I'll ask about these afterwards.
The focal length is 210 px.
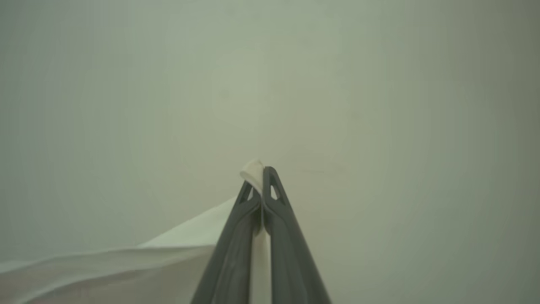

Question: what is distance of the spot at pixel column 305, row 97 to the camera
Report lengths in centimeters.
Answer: 40.8 centimeters

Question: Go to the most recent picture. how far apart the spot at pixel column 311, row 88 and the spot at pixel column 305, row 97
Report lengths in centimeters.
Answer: 2.0 centimeters

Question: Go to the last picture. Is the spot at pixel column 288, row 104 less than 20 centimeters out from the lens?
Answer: no

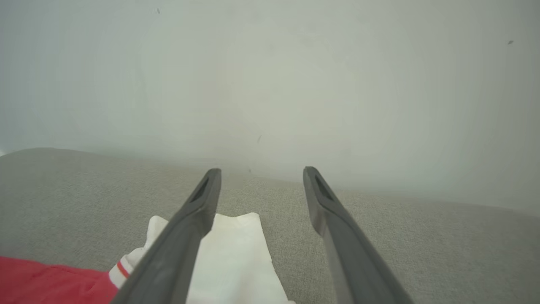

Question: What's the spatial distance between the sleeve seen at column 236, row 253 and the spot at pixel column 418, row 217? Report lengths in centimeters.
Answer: 22.7 centimeters

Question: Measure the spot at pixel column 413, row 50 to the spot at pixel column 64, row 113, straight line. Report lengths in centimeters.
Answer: 85.6 centimeters

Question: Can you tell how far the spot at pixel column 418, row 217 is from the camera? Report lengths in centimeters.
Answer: 25.7 centimeters

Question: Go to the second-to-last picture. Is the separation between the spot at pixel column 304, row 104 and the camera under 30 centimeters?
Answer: no

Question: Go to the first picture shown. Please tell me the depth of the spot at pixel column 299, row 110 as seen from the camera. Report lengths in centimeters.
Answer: 40.9 centimeters

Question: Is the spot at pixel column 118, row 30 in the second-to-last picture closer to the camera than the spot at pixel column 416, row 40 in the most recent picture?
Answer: no

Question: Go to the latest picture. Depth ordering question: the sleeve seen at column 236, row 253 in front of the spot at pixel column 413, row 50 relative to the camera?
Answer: yes

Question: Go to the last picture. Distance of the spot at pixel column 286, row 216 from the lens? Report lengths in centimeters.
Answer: 25.5 centimeters

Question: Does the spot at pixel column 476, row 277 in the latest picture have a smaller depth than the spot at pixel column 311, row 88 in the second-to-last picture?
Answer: yes

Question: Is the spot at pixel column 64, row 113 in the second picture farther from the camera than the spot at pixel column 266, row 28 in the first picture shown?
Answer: yes

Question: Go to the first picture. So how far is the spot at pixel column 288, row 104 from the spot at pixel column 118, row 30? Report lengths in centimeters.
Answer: 39.8 centimeters

